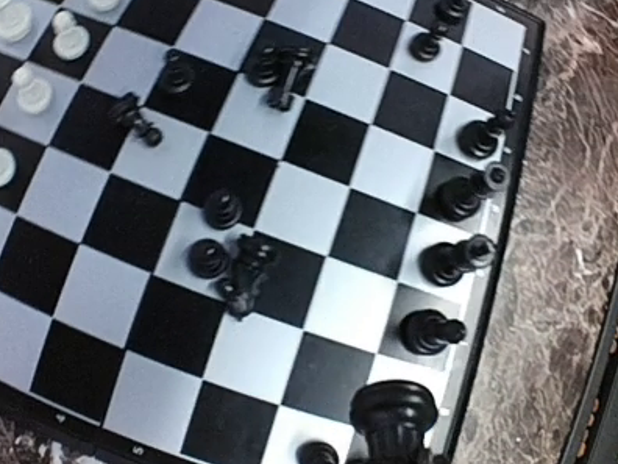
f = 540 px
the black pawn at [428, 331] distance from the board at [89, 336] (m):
0.134
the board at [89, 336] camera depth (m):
0.180
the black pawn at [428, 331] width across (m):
0.018
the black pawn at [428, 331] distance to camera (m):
0.209
